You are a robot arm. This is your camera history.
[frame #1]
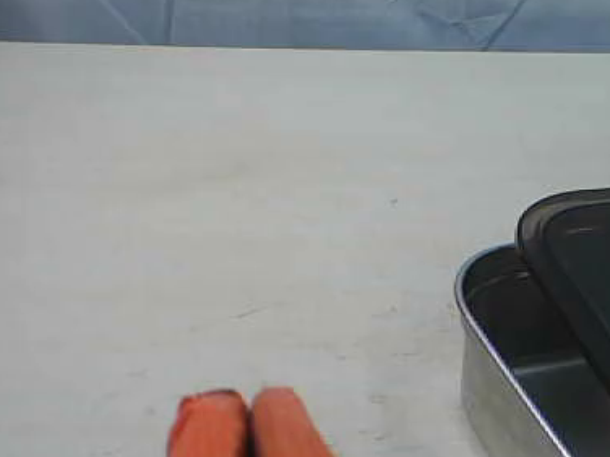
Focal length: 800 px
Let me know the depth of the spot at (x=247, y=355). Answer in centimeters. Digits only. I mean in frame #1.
36.7
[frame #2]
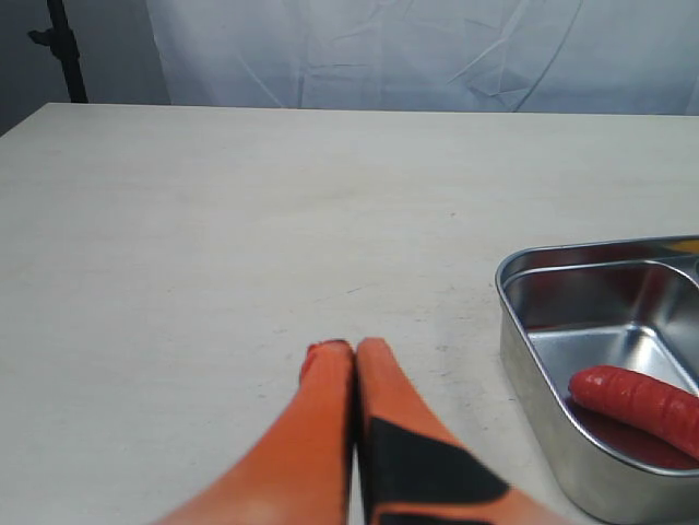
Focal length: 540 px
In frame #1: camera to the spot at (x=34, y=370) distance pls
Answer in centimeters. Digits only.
35.1
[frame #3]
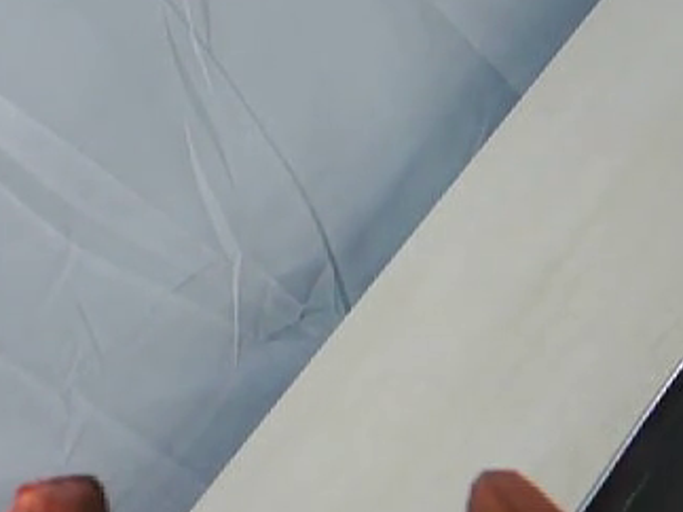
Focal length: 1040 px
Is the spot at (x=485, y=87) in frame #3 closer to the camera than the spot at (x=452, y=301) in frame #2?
No
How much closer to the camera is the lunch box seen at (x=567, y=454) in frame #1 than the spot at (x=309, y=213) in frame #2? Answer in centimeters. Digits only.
21.8
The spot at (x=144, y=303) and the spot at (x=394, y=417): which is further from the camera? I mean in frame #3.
spot at (x=144, y=303)
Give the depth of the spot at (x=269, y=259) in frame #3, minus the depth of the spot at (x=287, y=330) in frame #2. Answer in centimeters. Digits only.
40.8
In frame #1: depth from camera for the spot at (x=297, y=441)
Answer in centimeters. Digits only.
9.8
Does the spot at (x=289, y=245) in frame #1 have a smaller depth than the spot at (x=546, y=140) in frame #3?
Yes
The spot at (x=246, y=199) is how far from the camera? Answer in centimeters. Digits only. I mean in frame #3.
74.9
